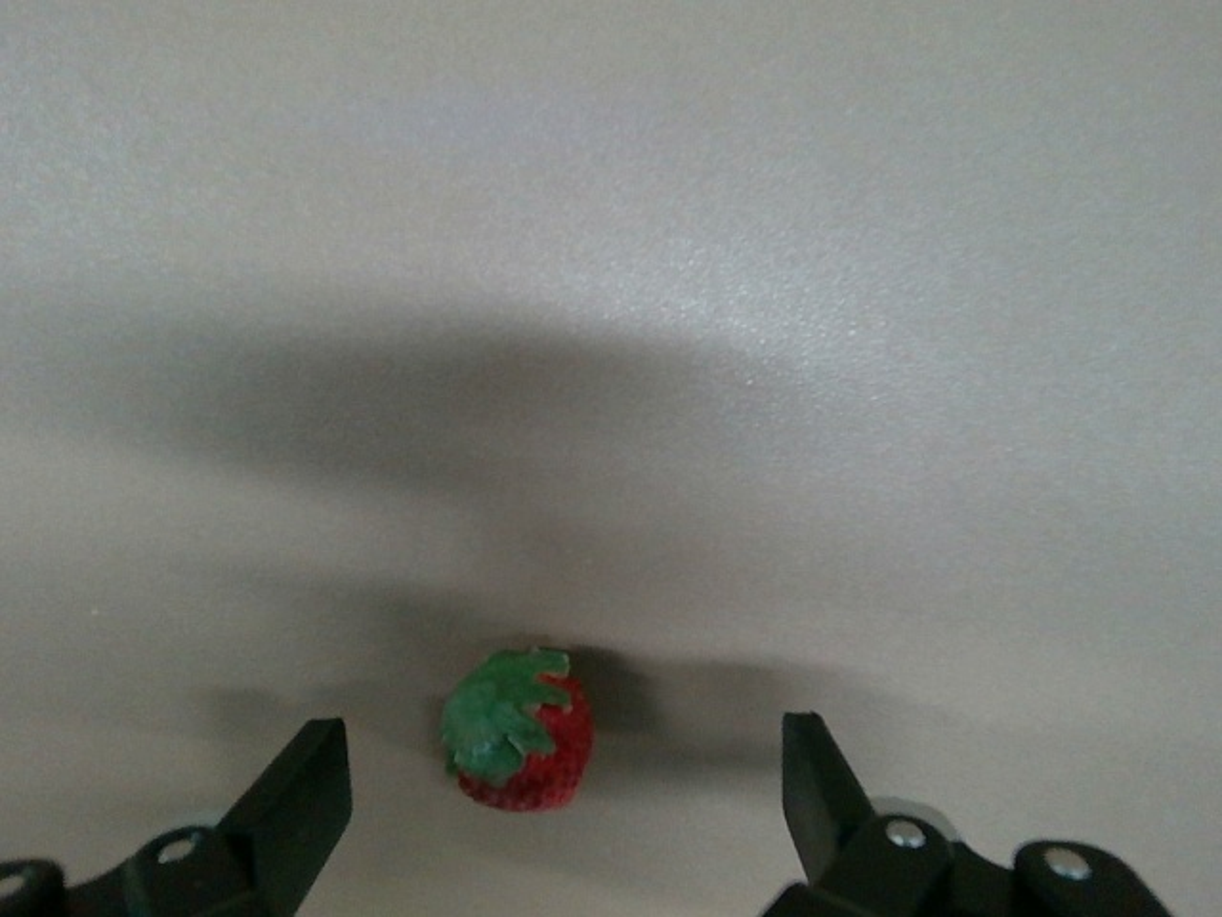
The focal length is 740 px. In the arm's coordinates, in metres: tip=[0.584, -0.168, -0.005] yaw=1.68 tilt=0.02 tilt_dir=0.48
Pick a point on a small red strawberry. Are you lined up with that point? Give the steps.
Small red strawberry: at (516, 717)
Where the gripper would land: (567, 730)
Offset right in the image ≈ -0.008 m
Offset up in the image ≈ 0.014 m
Image right, in the arm's axes = (cos(yaw), sin(yaw)) = (cos(1.68), sin(1.68)) = (-0.109, 0.994)
Image up, in the arm's axes = (-sin(yaw), cos(yaw)) = (-0.994, -0.109)
Move = offset right * image right + offset up * image up = -0.008 * (-0.109, 0.994) + 0.014 * (-0.994, -0.109) = (-0.013, -0.009) m
New position = tip + move = (0.584, -0.168) + (-0.013, -0.009) = (0.571, -0.177) m
Length of the move = sqrt((-0.013)^2 + (-0.009)^2) = 0.016 m
Lined up (within 0.02 m)? 0.016 < 0.02, so yes
